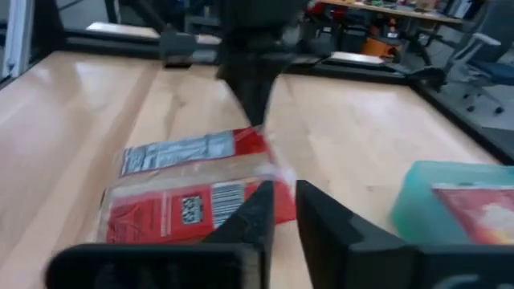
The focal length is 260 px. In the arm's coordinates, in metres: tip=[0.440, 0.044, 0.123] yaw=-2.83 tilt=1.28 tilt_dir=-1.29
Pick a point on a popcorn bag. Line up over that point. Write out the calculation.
Popcorn bag: pixel (189, 177)
Spot straight below the gripper: below the picture
Error right in the picture ≈ -0.063 m
Error up in the picture ≈ 0.089 m
Picture right, in the arm's axes = (cos(yaw), sin(yaw)) = (cos(-2.83), sin(-2.83)) = (-0.952, -0.307)
Picture up, in the arm's axes = (-sin(yaw), cos(yaw)) = (0.307, -0.952)
Move = error right × picture right + error up × picture up = -0.063 × (-0.952, -0.307) + 0.089 × (0.307, -0.952) = (0.087, -0.065) m
Target = tip + move = (0.440, 0.044) + (0.087, -0.065) = (0.527, -0.021) m
Length of the move = √(0.087² + (-0.065)²) = 0.109 m
Lined up already (within 0.02 m)? 0.109 ≥ 0.02, so no
